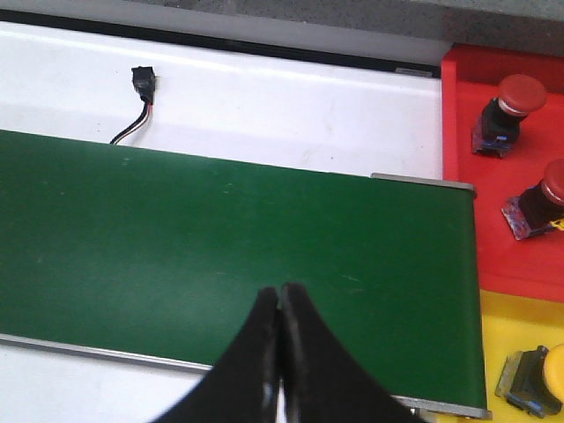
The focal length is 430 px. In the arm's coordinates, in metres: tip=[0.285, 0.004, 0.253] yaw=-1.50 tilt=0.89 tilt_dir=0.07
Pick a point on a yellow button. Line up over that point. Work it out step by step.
Yellow button: at (555, 357)
Going straight down, the gripper lands at: (291, 397)
Offset right in the image ≈ 0.161 m
Offset up in the image ≈ 0.020 m
Image right, in the arm's axes = (cos(yaw), sin(yaw)) = (cos(-1.50), sin(-1.50)) = (0.071, -0.997)
Image up, in the arm's axes = (-sin(yaw), cos(yaw)) = (0.997, 0.071)
Move = offset right × image right + offset up × image up = 0.161 × (0.071, -0.997) + 0.020 × (0.997, 0.071) = (0.031, -0.159) m
Target = tip + move = (0.285, 0.004) + (0.031, -0.159) = (0.316, -0.155) m
Length of the move = √(0.031² + (-0.159)²) = 0.162 m
Already lined up (within 0.02 m)? 0.162 ≥ 0.02, so no
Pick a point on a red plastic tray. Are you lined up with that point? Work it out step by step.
Red plastic tray: at (525, 268)
Going straight down, the gripper lands at: (291, 397)
Offset right in the image ≈ 0.198 m
Offset up in the image ≈ 0.103 m
Image right, in the arm's axes = (cos(yaw), sin(yaw)) = (cos(-1.50), sin(-1.50)) = (0.071, -0.997)
Image up, in the arm's axes = (-sin(yaw), cos(yaw)) = (0.997, 0.071)
Move = offset right × image right + offset up × image up = 0.198 × (0.071, -0.997) + 0.103 × (0.997, 0.071) = (0.117, -0.190) m
Target = tip + move = (0.285, 0.004) + (0.117, -0.190) = (0.402, -0.186) m
Length of the move = √(0.117² + (-0.190)²) = 0.223 m
Lined up (within 0.02 m)? 0.223 ≥ 0.02, so no
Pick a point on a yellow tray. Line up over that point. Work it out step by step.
Yellow tray: at (517, 323)
Going straight down, the gripper lands at: (291, 397)
Offset right in the image ≈ 0.180 m
Offset up in the image ≈ 0.057 m
Image right, in the arm's axes = (cos(yaw), sin(yaw)) = (cos(-1.50), sin(-1.50)) = (0.071, -0.997)
Image up, in the arm's axes = (-sin(yaw), cos(yaw)) = (0.997, 0.071)
Move = offset right × image right + offset up × image up = 0.180 × (0.071, -0.997) + 0.057 × (0.997, 0.071) = (0.070, -0.175) m
Target = tip + move = (0.285, 0.004) + (0.070, -0.175) = (0.355, -0.171) m
Length of the move = √(0.070² + (-0.175)²) = 0.188 m
Already lined up (within 0.02 m)? 0.188 ≥ 0.02, so no
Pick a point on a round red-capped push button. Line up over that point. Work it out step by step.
Round red-capped push button: at (522, 92)
Going straight down, the gripper lands at: (291, 397)
Offset right in the image ≈ 0.193 m
Offset up in the image ≈ 0.222 m
Image right, in the arm's axes = (cos(yaw), sin(yaw)) = (cos(-1.50), sin(-1.50)) = (0.071, -0.997)
Image up, in the arm's axes = (-sin(yaw), cos(yaw)) = (0.997, 0.071)
Move = offset right × image right + offset up × image up = 0.193 × (0.071, -0.997) + 0.222 × (0.997, 0.071) = (0.235, -0.177) m
Target = tip + move = (0.285, 0.004) + (0.235, -0.177) = (0.520, -0.173) m
Length of the move = √(0.235² + (-0.177)²) = 0.294 m
Already lined up (within 0.02 m)? 0.294 ≥ 0.02, so no
